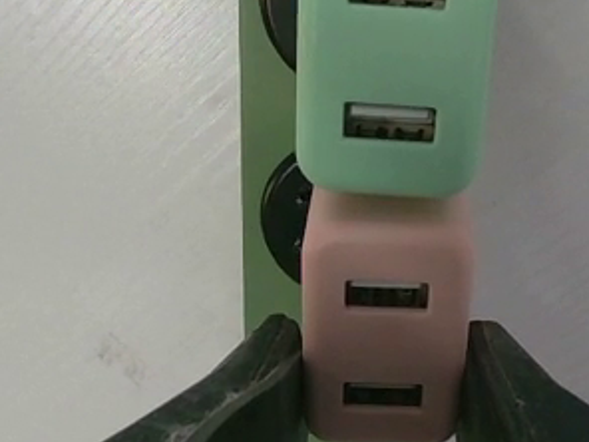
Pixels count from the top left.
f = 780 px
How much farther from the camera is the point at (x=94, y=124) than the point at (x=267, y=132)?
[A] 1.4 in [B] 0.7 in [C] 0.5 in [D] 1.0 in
[A]
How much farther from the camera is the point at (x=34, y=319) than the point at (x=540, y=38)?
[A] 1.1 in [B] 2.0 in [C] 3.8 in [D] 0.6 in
[B]
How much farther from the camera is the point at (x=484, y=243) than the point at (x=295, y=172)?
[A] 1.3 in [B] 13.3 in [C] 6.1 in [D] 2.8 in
[A]
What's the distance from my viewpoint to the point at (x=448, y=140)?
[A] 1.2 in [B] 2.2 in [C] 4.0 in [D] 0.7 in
[C]
